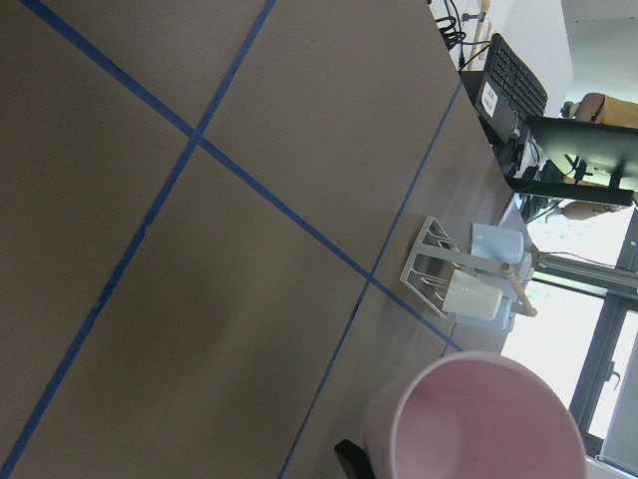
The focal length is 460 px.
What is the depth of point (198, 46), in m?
0.448
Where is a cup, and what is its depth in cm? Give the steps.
Position in the image: (471, 296)
Endpoints: (448, 289), (498, 307)
Size in the image = sqrt((498 - 448)^2 + (307 - 289)^2) = 53 px
Physical size: about 8.3 cm
Distance from the camera = focal length * physical size / size in the image = 460 * 8.3 / 53 = 72.0 cm
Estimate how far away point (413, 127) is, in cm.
75.6
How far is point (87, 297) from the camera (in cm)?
42.1
